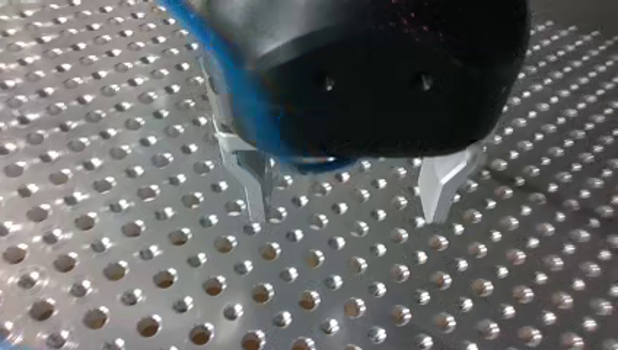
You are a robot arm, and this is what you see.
(1) Camera distance of the spot at pixel (435, 288)? Answer in a sentence.
Solution: The spot at pixel (435, 288) sits about 20.3cm away.
(2) Estimate the depth separation of the spot at pixel (510, 130) relative to the spot at pixel (395, 304). Tell me briefly.
Solution: Close to 8.4cm.
(3) So which is further, the spot at pixel (10, 267) or the spot at pixel (589, 34)? Answer in a sentence.
Solution: The spot at pixel (589, 34) is deeper.
(4) distance from camera to the spot at pixel (407, 290)? Tell me briefly.
Solution: About 19.9cm.
(5) What's the range from the camera to the spot at pixel (585, 25)? Tell me briefly.
Solution: About 37.2cm.
(6) How far is the spot at pixel (435, 288) from the spot at pixel (589, 34)? Tell me briefly.
Solution: Just about 29.2cm.
